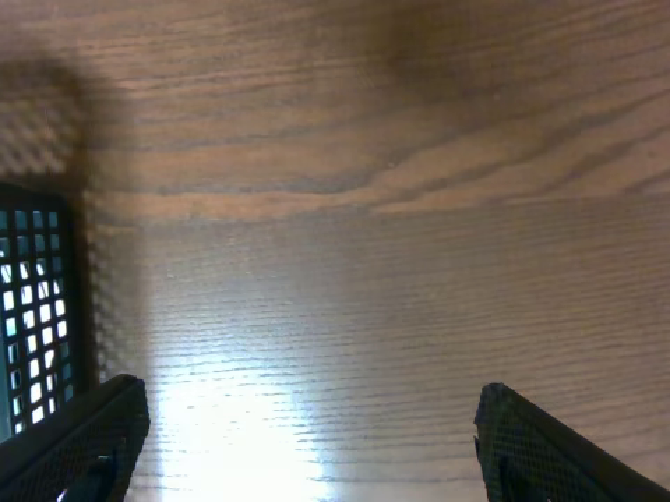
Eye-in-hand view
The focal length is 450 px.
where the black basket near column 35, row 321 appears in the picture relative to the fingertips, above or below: above
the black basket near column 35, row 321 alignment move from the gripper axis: left 13.5cm, then down 5.3cm
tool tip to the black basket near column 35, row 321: 18.4cm
